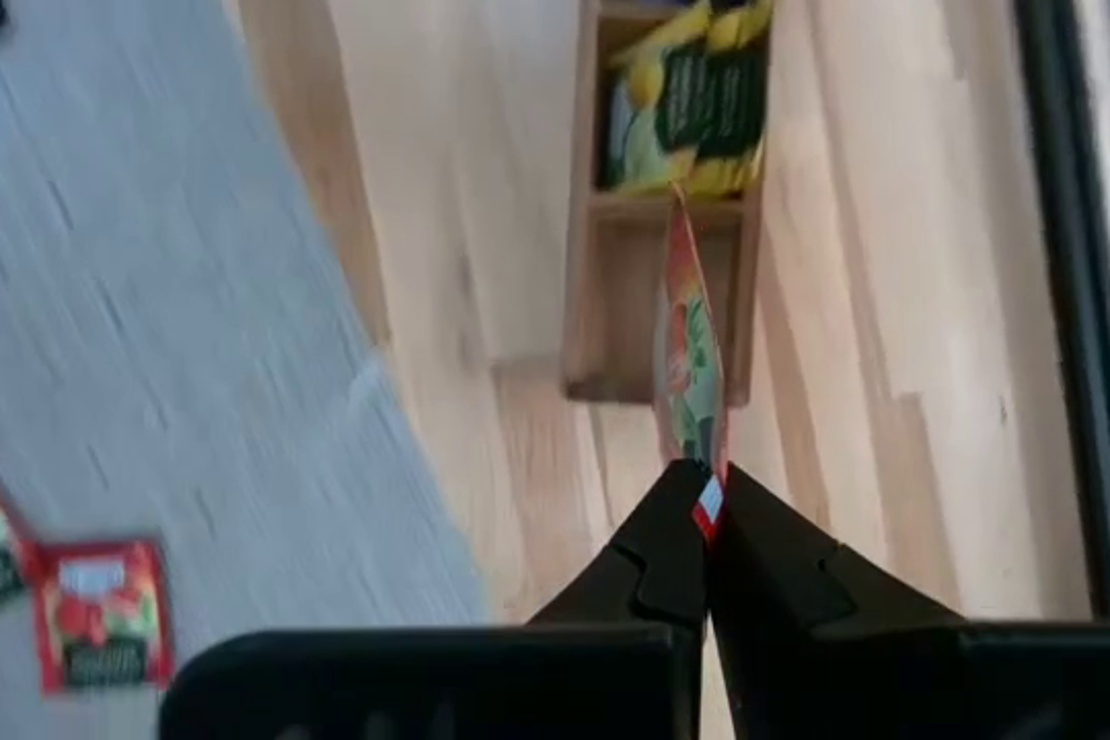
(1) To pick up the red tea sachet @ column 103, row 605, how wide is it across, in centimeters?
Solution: Maybe 6.4 centimeters.
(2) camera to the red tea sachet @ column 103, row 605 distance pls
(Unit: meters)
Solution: Depth: 0.329 meters.
